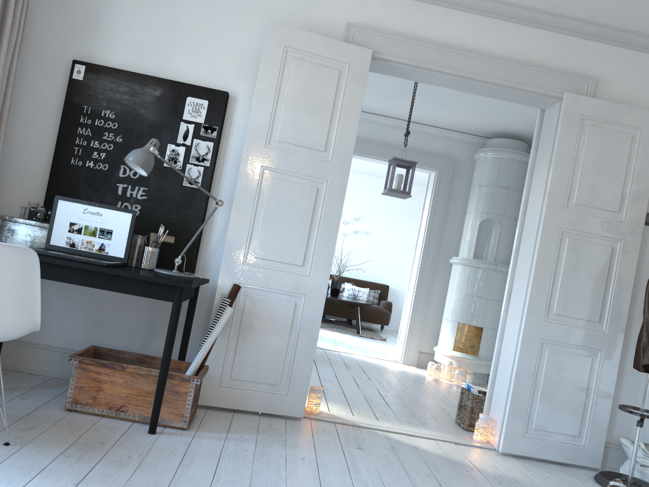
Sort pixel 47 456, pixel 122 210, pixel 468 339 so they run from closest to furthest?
pixel 47 456 → pixel 122 210 → pixel 468 339

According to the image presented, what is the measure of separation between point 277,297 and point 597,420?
2195mm

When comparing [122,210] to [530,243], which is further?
[530,243]

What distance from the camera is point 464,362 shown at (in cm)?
608

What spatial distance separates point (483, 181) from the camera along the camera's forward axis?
6286mm

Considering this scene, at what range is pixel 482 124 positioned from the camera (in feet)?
20.2

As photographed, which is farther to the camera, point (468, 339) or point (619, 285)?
point (468, 339)

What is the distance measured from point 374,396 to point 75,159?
283cm

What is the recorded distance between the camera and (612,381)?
3.60 m

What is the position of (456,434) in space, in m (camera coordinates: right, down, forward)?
(0.90, 1.23, 3.83)

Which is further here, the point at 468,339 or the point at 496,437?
the point at 468,339

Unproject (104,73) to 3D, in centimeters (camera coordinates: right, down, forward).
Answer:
(-133, -109, 341)

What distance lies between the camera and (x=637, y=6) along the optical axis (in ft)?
10.9

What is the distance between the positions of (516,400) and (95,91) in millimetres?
3229

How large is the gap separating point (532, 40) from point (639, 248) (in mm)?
1511

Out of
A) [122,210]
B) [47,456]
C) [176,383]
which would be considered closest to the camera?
[47,456]

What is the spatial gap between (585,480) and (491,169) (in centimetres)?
370

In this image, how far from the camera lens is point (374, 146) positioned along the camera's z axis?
659 centimetres

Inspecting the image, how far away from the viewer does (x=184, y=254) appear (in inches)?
135

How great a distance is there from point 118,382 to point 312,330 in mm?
1159

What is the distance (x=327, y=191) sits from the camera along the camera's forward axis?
347 cm

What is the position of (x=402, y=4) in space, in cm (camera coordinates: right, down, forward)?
(50, -160, 360)

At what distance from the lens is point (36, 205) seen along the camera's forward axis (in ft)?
10.4
